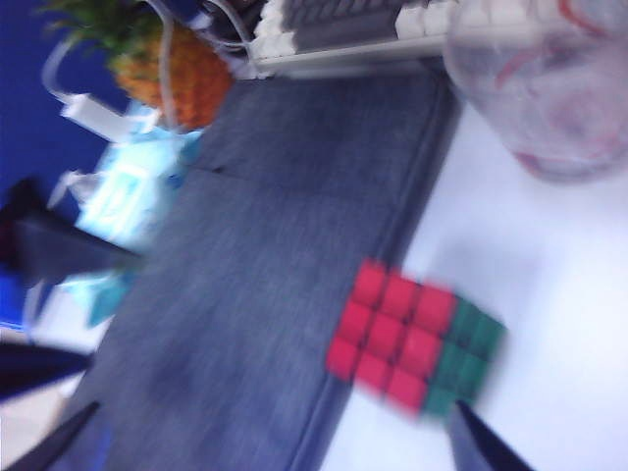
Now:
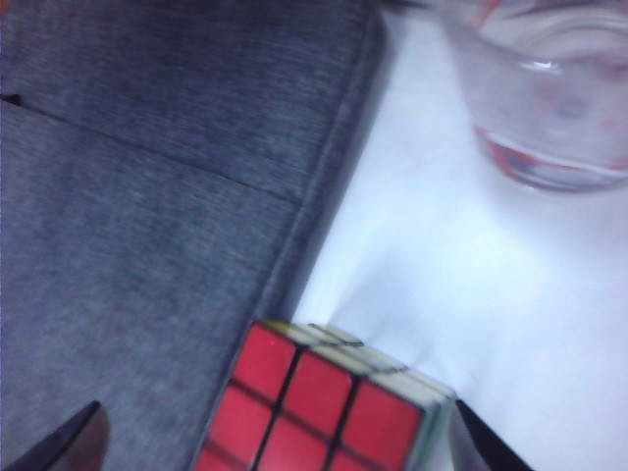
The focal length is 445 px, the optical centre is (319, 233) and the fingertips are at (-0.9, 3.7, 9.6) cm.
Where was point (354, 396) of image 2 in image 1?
[419, 296]
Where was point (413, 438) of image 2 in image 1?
[454, 313]
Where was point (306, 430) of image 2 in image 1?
[391, 317]
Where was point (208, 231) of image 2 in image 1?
[337, 232]
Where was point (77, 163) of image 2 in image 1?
[257, 203]
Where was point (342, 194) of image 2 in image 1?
[427, 204]
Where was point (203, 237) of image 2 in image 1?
[334, 237]
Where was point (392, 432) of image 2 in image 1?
[441, 311]
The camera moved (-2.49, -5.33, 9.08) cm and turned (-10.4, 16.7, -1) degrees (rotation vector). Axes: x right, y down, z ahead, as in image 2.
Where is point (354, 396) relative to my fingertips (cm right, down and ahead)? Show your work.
Match in image 1: (419, 296)
Lens distortion: small
With the camera's turn undone = (419, 296) rotated by (10.4, -16.7, 1) degrees = (287, 214)
Parallax in y = 214 - 396 = -182 px
Pixels from centre = 214 - 233 = -19 px
Depth = (focal length · move down - pixels from centre · move ahead) / parallax = (445 · (-5.33) - (-19) · 9.08) / (-182) = (-2371.85 - (-172.52)) / (-182) = -2199.33 / (-182) = 12.1 cm
Right of the camera = (x - centre x) · depth / focal length = (354 - 319) · 12.1 / 445 = 1.0 cm
Down from the camera = (y - centre y) · depth / focal length = (396 - 233) · 12.1 / 445 = 4.4 cm
Offset = (right, down, depth) - fingertips = (1.0, 4.4, 12.1) - (-0.9, 3.7, 9.6) = (1.9, 0.7, 2.5) cm
Would the fingertips close on that exact spot? no
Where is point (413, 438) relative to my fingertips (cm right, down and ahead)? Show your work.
Match in image 1: (454, 313)
Lens distortion: small
With the camera's turn undone = (454, 313) rotated by (10.4, -16.7, 1) degrees = (318, 230)
Parallax in y = 230 - 438 = -208 px
Pixels from centre = 230 - 233 = -3 px
Depth = (focal length · move down - pixels from centre · move ahead) / parallax = (445 · (-5.33) - (-3) · 9.08) / (-208) = (-2371.85 - (-27.24)) / (-208) = -2344.61 / (-208) = 11.3 cm
Right of the camera = (x - centre x) · depth / focal length = (413 - 319) · 11.3 / 445 = 2.4 cm
Down from the camera = (y - centre y) · depth / focal length = (438 - 233) · 11.3 / 445 = 5.2 cm
Offset = (right, down, depth) - fingertips = (2.4, 5.2, 11.3) - (-0.9, 3.7, 9.6) = (3.3, 1.5, 1.7) cm
Would the fingertips close on that exact spot? no
